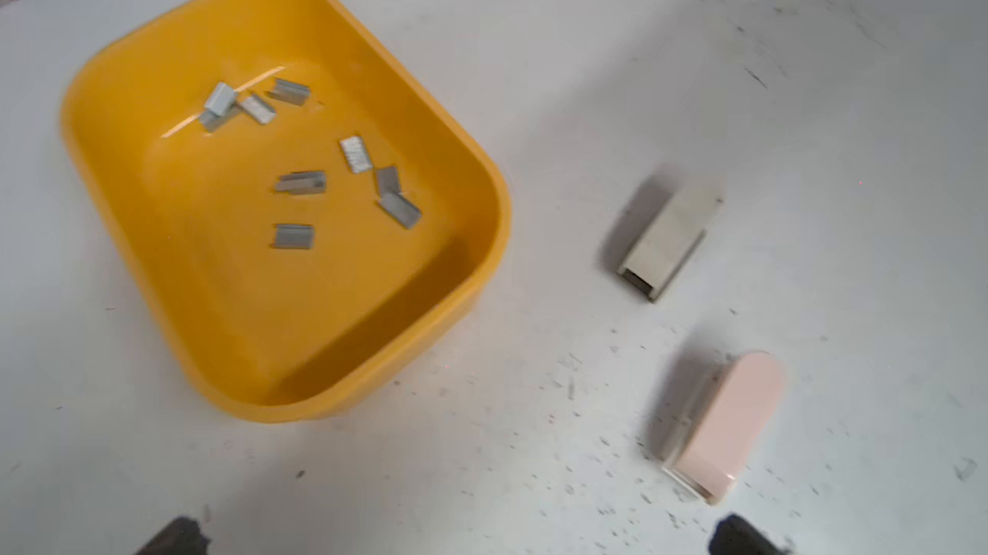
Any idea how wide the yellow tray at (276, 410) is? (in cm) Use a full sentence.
The true width of the yellow tray at (276, 410) is 16.3 cm.
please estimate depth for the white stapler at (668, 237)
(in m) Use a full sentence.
From the viewpoint of this photo, the white stapler at (668, 237) is 0.272 m away.
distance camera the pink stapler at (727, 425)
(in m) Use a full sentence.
Measured from the camera, the pink stapler at (727, 425) is 0.231 m away.
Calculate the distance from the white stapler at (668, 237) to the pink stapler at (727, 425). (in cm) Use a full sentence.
In the real scene, the white stapler at (668, 237) and the pink stapler at (727, 425) are separated by 8.9 cm, point to point.
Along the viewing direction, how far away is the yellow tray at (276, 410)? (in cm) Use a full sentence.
The distance between the lens and the yellow tray at (276, 410) is 20.8 cm.
